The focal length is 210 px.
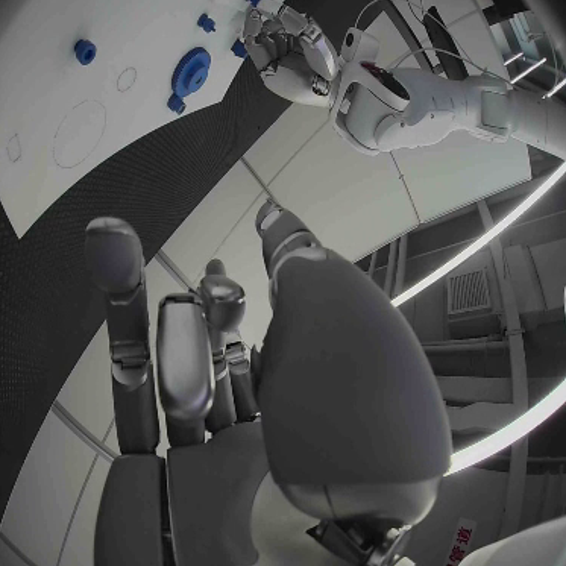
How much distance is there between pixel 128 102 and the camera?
0.498 feet

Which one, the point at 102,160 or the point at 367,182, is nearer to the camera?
the point at 102,160

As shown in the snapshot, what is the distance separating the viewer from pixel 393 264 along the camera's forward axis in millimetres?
3619

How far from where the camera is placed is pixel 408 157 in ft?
4.384

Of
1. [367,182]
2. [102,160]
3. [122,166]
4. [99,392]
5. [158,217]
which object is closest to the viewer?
[102,160]

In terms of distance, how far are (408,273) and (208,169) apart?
4.176 meters

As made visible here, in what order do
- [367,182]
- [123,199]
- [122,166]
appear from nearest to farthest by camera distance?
[122,166] < [123,199] < [367,182]

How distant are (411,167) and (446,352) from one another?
1.884 meters

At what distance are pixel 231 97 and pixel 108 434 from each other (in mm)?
1640

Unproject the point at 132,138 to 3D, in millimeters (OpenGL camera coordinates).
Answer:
(-193, 157, -202)

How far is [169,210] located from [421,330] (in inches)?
126.01

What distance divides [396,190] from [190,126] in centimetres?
160.3

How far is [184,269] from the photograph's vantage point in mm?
1368

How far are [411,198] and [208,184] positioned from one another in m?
1.513

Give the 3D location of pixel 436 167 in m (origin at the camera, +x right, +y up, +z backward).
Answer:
(1.199, 0.742, -1.276)

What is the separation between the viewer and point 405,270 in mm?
3850

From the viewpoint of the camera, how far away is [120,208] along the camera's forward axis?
0.301 meters

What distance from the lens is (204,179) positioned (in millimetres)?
773

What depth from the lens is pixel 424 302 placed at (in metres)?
2.711

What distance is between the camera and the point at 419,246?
3.969 m

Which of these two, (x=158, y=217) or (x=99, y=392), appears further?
(x=99, y=392)

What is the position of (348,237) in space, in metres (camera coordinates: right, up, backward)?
(0.580, 0.328, -1.769)

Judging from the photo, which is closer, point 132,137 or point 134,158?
point 132,137
